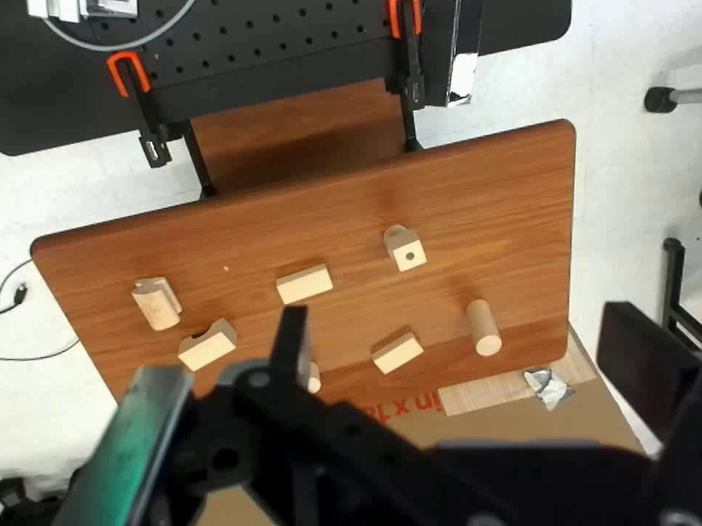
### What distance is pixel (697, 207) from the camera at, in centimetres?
156.6 cm

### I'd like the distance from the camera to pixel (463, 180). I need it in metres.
0.580 m

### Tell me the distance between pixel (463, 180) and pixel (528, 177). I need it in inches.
2.9 in

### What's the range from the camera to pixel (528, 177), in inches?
23.1 in

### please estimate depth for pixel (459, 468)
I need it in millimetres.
86 mm

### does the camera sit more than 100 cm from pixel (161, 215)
no

